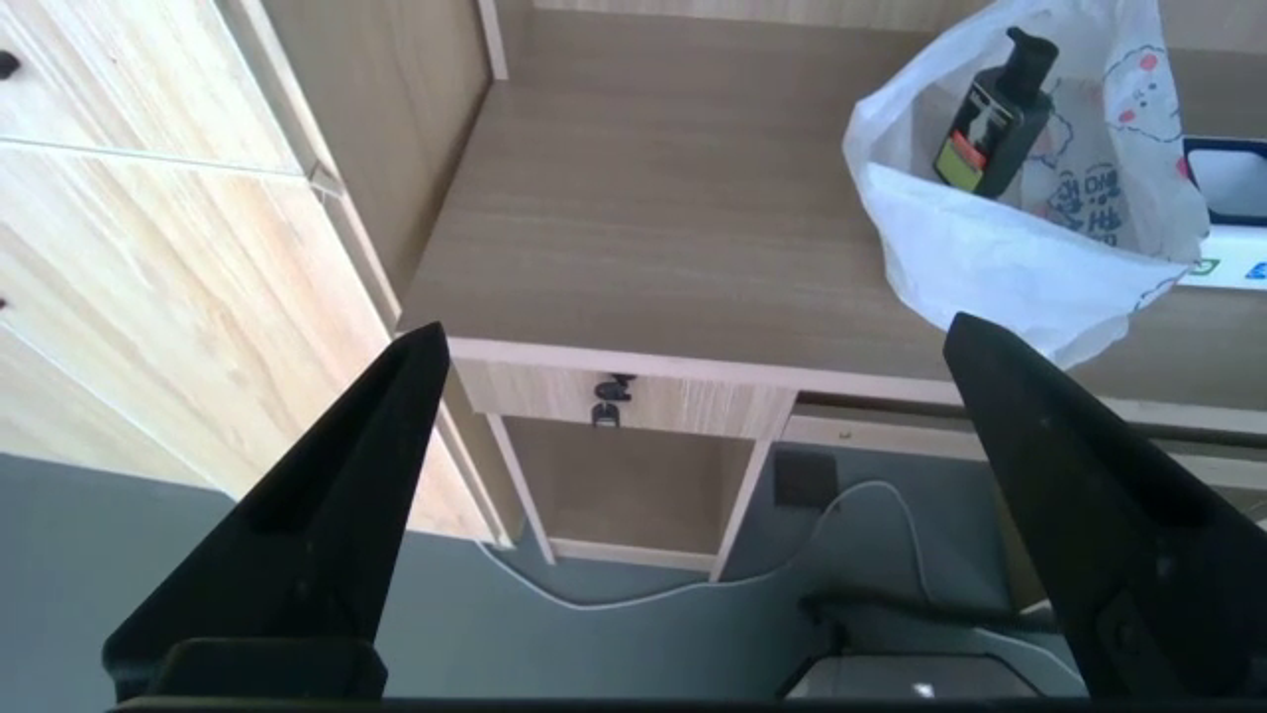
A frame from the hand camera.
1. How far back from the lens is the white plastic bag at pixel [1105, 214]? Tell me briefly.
Roughly 21.1 in.
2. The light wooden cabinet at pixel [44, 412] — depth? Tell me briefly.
About 37.8 in.
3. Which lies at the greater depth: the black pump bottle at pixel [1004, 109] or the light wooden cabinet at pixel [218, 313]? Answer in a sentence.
My answer is the light wooden cabinet.
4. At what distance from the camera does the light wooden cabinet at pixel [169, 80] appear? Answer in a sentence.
I'd estimate 15.3 in.
